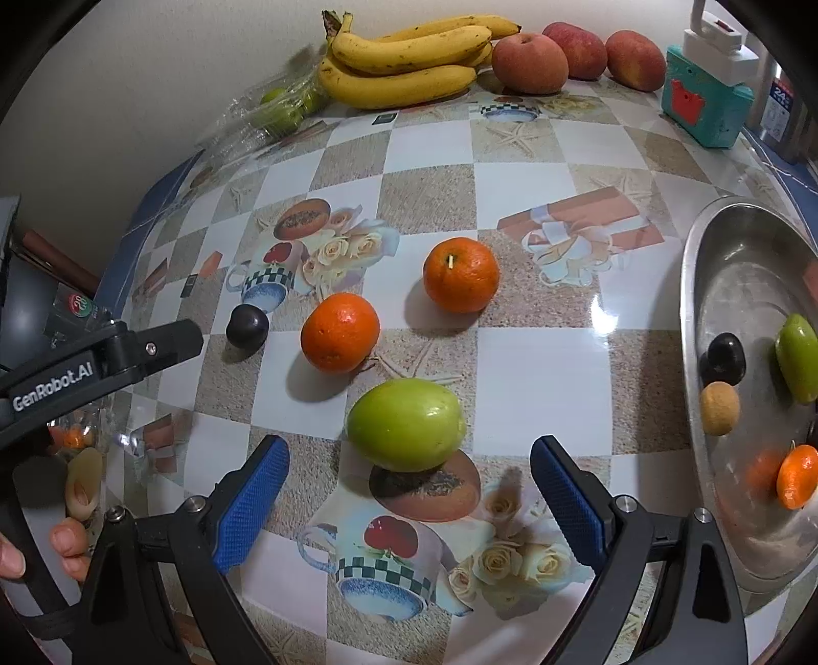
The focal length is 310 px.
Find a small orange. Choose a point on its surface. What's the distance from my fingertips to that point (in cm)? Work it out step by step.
Where the fingertips would meet: pixel (409, 438), depth ≈ 12.9 cm
Small orange: pixel (342, 329), depth ≈ 13.5 cm
Ahead = object depth - fingertip depth = 13.5 - 12.9 = 0.6 cm
Right of the fingertips ≈ -3.0 cm
Down from the fingertips ≈ -4.6 cm
Distance = sqrt(ahead^2 + right^2 + down^2) = sqrt(0.6^2 + (-3.0)^2 + (-4.6)^2) = 5.5 cm
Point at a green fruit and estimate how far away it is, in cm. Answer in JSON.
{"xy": [407, 425], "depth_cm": 11.4}
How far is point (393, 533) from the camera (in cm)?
13.2
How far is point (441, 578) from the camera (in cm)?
11.9
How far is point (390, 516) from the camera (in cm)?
13.6
